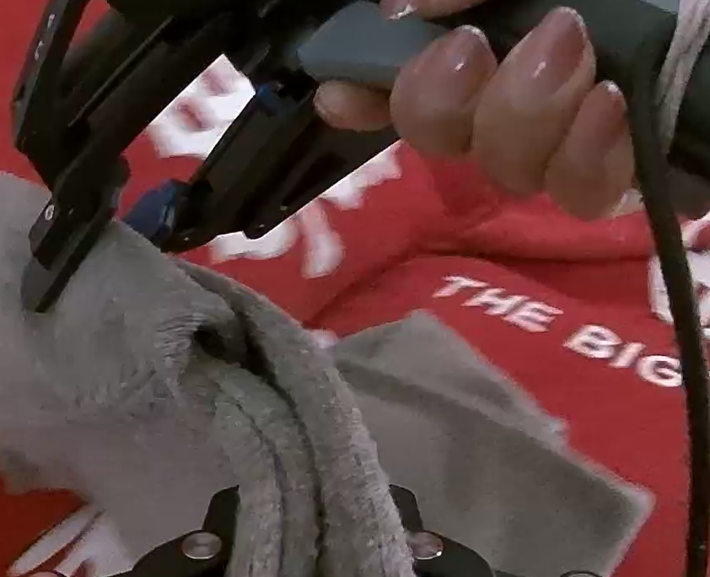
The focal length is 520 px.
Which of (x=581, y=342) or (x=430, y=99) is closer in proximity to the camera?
(x=430, y=99)

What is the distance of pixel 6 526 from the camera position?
0.280 meters

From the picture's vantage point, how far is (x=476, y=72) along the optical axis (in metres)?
0.083

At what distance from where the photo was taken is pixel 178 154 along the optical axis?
11.85 inches

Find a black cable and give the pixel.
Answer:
(689, 365)

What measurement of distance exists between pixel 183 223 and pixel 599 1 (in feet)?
0.428

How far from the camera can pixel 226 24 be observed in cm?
10.6

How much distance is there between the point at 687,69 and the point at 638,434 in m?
0.276

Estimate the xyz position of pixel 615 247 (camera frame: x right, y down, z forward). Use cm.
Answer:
(22.9, -3.7, 41.6)

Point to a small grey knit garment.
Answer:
(175, 391)

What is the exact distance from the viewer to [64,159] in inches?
4.42

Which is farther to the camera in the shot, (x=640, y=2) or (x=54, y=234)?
(x=54, y=234)

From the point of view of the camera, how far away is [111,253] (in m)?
0.131

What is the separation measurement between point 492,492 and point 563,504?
4.3 centimetres

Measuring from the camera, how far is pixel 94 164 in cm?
11.7

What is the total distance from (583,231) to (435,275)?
5.62 inches

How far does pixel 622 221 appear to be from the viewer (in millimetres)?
427

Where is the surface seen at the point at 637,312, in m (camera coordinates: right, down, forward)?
(0.226, 0.017, 0.373)

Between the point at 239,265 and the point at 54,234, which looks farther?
the point at 239,265
